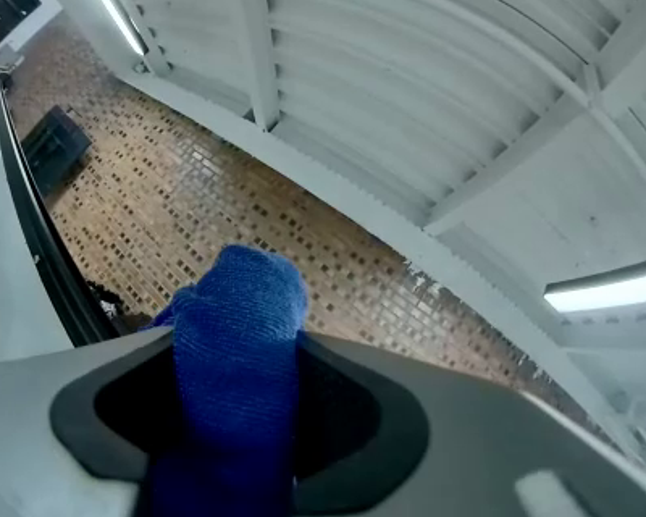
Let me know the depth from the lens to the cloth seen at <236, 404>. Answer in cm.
About 8.6 centimeters.
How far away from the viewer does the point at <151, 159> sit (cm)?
I'd estimate 147.1 centimeters.
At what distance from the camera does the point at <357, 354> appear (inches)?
The point at <357, 354> sits about 3.8 inches away.
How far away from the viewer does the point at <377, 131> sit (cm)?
135.0 centimeters or so.
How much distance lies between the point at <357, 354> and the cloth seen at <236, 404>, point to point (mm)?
I get 50 millimeters.
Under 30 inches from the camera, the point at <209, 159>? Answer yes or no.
No.
